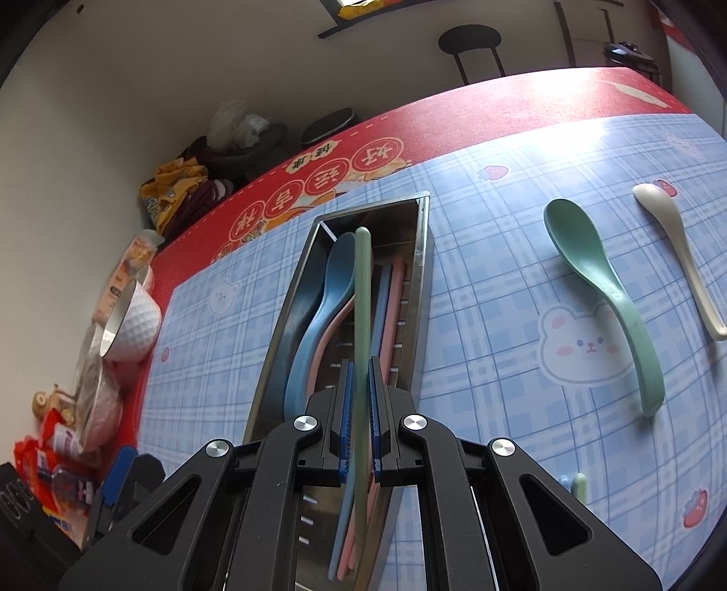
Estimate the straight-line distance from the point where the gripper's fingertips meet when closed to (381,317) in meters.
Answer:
0.065

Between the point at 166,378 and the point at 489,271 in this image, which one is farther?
the point at 166,378

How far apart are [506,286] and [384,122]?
344 millimetres

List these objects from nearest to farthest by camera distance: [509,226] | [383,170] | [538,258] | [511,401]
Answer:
[511,401] < [538,258] < [509,226] < [383,170]

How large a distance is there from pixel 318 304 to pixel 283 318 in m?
0.037

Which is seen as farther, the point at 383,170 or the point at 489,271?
the point at 383,170

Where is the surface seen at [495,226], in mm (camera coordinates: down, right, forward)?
(-57, 102, 188)

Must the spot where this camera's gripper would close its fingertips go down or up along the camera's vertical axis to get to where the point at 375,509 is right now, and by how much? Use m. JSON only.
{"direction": "down", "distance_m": 0.051}

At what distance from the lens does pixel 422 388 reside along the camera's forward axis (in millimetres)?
157

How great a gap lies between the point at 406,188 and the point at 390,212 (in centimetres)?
8.0

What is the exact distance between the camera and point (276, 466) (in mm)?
62

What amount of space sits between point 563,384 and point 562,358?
0.61 inches

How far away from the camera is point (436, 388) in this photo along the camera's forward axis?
153 mm

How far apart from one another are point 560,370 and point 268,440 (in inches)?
5.73

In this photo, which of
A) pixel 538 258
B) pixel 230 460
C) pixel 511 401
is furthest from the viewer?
pixel 538 258

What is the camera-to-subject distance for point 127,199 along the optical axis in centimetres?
68.4

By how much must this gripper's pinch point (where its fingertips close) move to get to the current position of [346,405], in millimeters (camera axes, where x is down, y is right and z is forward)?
(-1, -5, -37)

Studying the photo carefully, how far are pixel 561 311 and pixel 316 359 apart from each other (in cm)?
15.6

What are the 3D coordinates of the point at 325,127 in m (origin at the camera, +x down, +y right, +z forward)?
(-0.651, -0.124, 0.896)

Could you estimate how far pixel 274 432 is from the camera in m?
0.075

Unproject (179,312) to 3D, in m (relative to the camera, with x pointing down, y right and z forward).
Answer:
(0.015, -0.271, 0.365)

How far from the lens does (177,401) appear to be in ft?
0.866

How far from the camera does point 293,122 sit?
3.200 ft

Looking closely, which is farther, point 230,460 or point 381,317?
point 381,317

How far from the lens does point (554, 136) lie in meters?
0.203

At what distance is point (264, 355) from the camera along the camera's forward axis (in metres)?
0.231

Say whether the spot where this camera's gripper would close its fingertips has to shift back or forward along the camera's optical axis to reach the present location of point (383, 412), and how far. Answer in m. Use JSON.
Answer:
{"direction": "back", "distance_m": 0.045}
